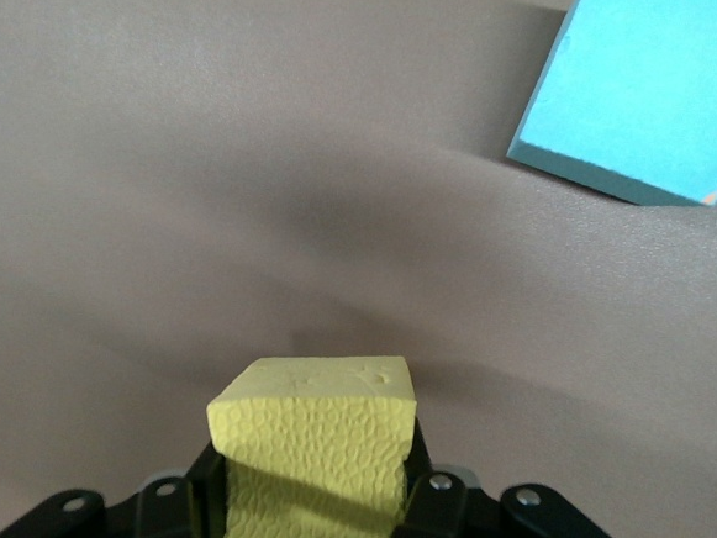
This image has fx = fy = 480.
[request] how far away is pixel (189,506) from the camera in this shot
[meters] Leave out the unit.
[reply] 0.106
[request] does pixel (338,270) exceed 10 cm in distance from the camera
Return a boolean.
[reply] true
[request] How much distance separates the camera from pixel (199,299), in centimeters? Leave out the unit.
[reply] 24.9
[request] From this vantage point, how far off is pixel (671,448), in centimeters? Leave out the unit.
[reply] 20.0
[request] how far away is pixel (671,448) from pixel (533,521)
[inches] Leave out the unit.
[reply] 5.5
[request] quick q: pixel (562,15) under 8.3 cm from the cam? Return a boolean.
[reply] false
